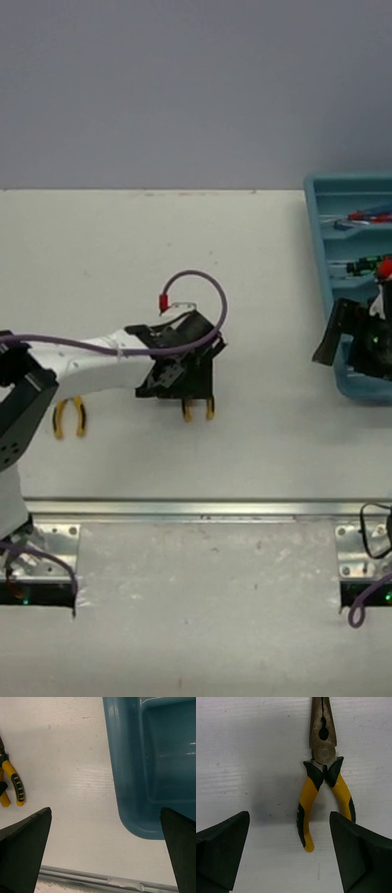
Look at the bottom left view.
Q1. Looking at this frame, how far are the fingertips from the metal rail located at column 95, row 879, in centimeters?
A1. about 24.9 centimeters

